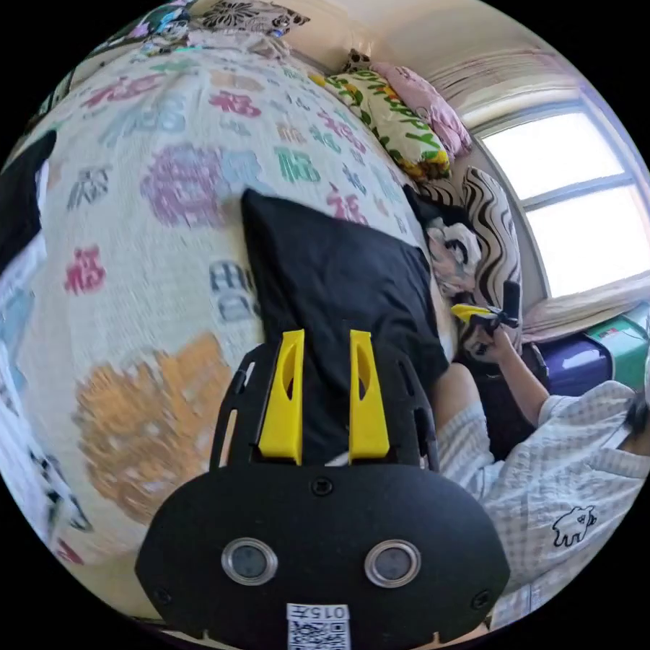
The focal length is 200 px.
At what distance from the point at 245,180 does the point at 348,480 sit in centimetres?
35.3

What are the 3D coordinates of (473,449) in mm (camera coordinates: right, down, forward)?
(390, 324, 387)

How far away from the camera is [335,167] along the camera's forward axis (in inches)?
16.08

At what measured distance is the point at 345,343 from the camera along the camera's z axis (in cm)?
28.7

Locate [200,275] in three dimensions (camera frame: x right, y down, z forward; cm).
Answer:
(-13.4, -5.4, 19.3)

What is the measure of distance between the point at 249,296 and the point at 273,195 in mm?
178

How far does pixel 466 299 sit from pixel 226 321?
925mm

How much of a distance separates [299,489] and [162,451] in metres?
0.184

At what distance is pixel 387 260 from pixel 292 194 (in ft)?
0.758

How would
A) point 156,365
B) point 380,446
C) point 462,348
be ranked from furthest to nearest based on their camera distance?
point 462,348 → point 156,365 → point 380,446

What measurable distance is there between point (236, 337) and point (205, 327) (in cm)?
3.5

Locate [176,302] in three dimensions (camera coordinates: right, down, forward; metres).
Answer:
(-0.149, -0.023, 0.172)

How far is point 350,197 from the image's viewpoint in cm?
41.6

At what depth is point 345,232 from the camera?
327 mm

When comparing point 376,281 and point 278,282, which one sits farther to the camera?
point 376,281

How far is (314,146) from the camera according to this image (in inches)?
15.08

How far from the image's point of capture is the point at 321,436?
239 mm

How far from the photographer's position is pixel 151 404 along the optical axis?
0.449ft

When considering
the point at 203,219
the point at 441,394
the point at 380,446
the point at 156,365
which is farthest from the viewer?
the point at 441,394

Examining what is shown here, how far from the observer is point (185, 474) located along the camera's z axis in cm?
13.7

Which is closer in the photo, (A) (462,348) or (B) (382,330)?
(B) (382,330)

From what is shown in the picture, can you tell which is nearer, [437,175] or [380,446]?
[380,446]

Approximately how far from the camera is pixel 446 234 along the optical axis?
0.719 meters
